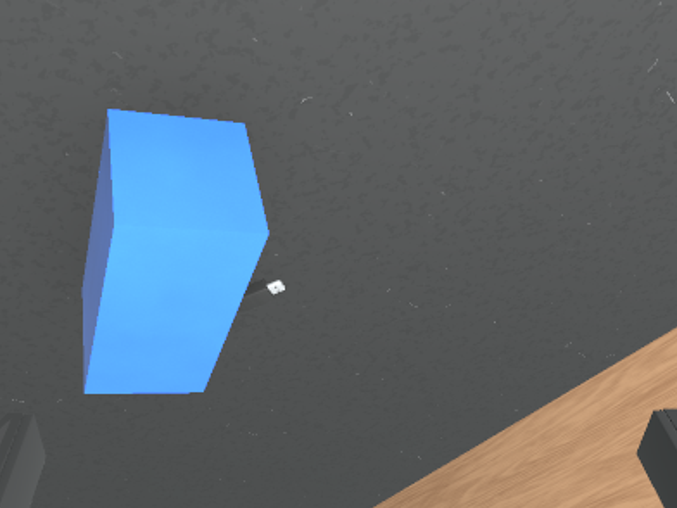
1. What's the depth to the block at pixel (x=168, y=251)? A rough figure will do.
It's 25 cm away.
2. Tell me the distance from the camera to the plug at pixel (x=259, y=294). A rough figure will do.
Roughly 37 cm.
3. What distance separates the point at (x=441, y=178) from the plug at pixel (x=259, y=294)? A rough figure will do.
Around 11 cm.
4. Does the point at (x=118, y=479) sit beyond the 130 cm mark from the camera? Reply YES or NO.
NO.
5. Need the closer of the point at (x=285, y=203) and the point at (x=425, y=332) to the camera.
The point at (x=285, y=203) is the nearer one.
6. Identify whichever of the point at (x=441, y=178) and the point at (x=280, y=386) lies farther from the camera.
The point at (x=280, y=386), it's more distant.
7. How far away from the viewer does the point at (x=563, y=170) sit? A rough figure will do.
About 36 cm from the camera.
8. How far does the camera sit from the point at (x=437, y=192)? A rough figure will do.
Roughly 35 cm.
